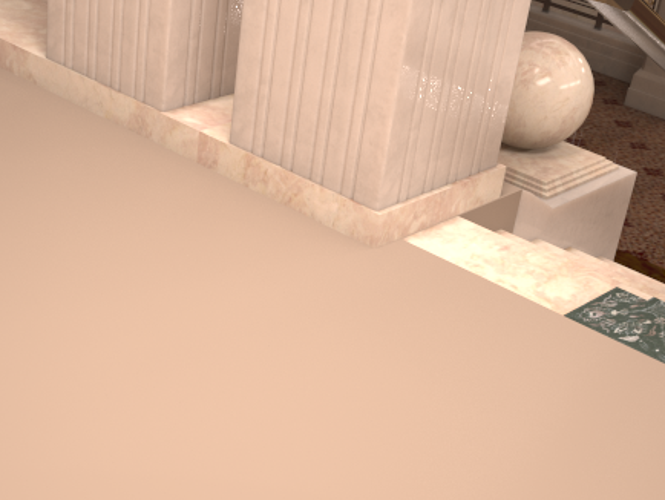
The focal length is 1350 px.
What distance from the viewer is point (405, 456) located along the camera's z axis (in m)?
3.50

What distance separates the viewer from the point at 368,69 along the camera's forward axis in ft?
14.5

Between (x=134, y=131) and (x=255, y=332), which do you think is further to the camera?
(x=134, y=131)

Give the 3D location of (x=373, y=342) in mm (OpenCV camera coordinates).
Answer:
(120, 276, 4012)

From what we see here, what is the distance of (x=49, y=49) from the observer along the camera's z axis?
18.0 ft

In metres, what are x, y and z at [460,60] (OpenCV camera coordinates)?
(0.42, -0.62, 4.59)

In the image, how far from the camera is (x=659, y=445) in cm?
371

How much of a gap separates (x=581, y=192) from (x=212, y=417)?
261cm

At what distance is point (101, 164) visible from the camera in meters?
4.93

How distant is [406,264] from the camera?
14.8 ft

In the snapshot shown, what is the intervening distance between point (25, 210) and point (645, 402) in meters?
2.10

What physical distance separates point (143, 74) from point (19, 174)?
26.4 inches

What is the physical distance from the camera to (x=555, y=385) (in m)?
3.92

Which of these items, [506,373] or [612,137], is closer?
[506,373]

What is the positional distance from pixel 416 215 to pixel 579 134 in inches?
167

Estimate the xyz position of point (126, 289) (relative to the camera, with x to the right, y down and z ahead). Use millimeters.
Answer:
(-631, 119, 4110)

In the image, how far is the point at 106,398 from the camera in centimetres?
355

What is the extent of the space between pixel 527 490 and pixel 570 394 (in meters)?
0.53

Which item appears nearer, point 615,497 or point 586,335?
point 615,497

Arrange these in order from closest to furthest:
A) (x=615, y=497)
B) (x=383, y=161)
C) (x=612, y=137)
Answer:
(x=615, y=497)
(x=383, y=161)
(x=612, y=137)

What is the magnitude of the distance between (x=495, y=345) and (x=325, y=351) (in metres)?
0.54

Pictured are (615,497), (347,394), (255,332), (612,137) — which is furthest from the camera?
(612,137)

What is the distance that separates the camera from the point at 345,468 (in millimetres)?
3410
